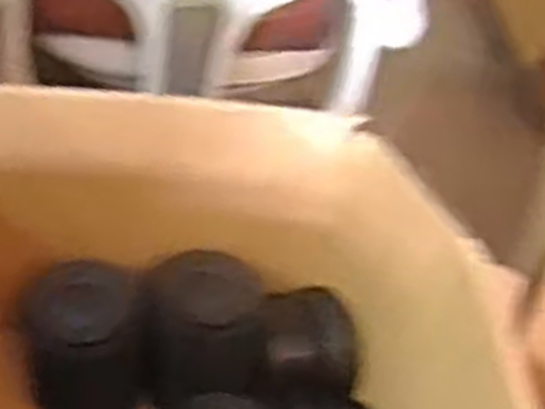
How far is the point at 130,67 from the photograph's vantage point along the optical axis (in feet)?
4.557

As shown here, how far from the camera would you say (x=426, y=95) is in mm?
2419

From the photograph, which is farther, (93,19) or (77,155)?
(93,19)

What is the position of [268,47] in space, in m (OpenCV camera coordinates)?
(-0.006, -0.208, 1.388)

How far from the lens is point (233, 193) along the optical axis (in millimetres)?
1159

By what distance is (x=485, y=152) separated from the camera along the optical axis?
222.5 centimetres

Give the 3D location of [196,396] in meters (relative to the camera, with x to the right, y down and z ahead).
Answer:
(-0.084, 0.209, 1.149)

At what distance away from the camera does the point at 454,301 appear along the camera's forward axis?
97.1cm

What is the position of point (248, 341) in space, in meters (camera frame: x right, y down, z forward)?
(-0.028, 0.146, 1.140)

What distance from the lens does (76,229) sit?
1166 mm

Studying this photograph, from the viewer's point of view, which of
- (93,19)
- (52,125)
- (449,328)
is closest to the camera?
(449,328)

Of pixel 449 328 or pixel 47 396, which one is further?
pixel 47 396

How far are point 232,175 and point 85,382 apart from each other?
28.0cm

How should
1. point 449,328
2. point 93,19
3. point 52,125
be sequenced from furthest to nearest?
1. point 93,19
2. point 52,125
3. point 449,328

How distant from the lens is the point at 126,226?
1.175m

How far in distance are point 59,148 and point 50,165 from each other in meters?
0.022

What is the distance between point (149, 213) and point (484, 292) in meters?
0.397

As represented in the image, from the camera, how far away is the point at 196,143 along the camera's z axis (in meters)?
1.140

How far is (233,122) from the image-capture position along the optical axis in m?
1.128

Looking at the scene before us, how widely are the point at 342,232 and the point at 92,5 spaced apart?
1.534ft

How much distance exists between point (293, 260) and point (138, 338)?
0.192 m

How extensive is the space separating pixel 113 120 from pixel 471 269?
1.362ft
